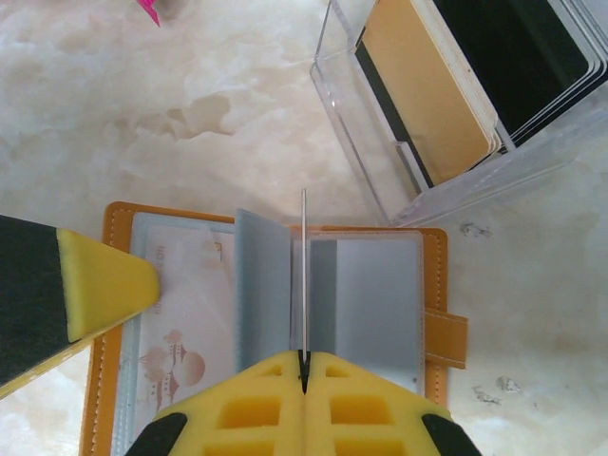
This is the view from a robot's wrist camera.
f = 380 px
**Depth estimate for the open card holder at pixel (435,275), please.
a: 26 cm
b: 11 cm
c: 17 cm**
c: 17 cm

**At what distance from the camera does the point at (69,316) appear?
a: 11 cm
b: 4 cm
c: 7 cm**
a: 11 cm

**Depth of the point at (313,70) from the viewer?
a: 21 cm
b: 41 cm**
a: 21 cm

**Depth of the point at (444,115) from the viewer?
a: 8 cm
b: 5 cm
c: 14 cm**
c: 14 cm

